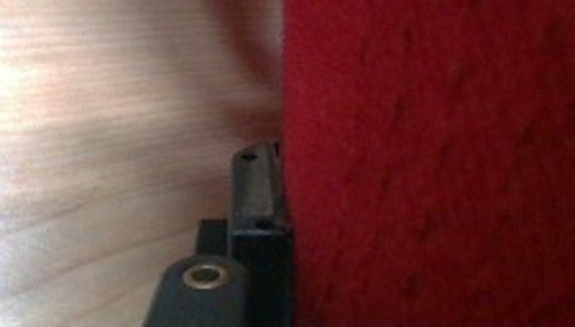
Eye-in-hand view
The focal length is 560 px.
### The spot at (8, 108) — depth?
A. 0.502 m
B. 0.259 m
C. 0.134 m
C

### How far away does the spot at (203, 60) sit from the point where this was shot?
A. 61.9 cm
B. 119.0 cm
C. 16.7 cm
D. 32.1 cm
C

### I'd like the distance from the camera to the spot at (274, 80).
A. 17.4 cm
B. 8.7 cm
A

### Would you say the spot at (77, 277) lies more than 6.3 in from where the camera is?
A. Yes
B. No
B

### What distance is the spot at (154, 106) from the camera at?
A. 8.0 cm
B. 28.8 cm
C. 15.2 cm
C

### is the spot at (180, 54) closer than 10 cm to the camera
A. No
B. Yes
A

